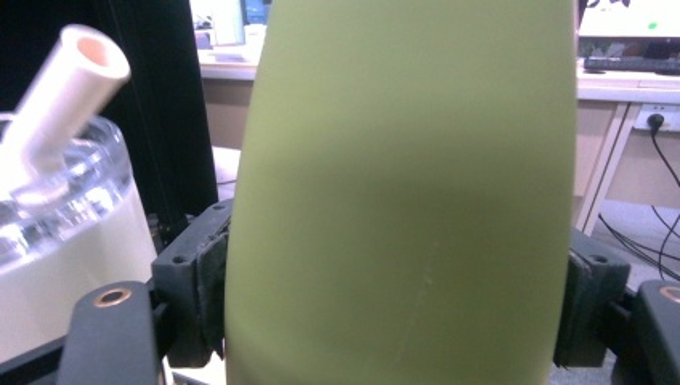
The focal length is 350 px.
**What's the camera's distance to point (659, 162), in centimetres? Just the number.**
112.9

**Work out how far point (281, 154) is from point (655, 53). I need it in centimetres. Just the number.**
181.0

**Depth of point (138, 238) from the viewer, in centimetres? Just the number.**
12.6

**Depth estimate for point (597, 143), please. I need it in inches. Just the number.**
46.2

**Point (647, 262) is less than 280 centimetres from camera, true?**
Yep.

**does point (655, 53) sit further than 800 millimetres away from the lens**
Yep.

